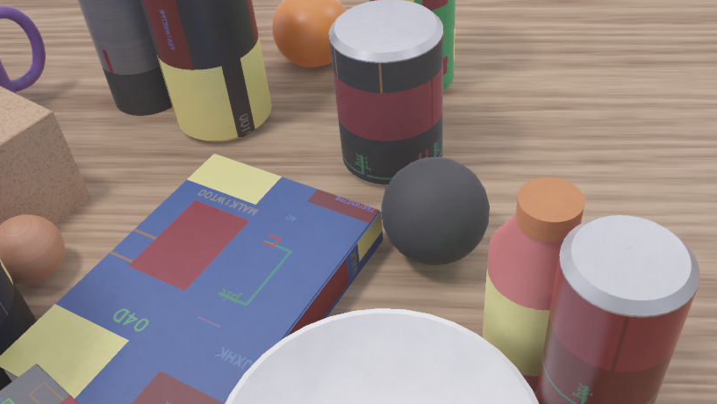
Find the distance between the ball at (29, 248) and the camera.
Along the camera's viewing axis, the ball at (29, 248) is 45.6 cm out.
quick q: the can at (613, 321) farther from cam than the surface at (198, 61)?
no
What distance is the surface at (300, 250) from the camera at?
Relative to the camera, the surface at (300, 250) sits at a depth of 45.1 cm.
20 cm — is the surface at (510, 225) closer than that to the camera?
no
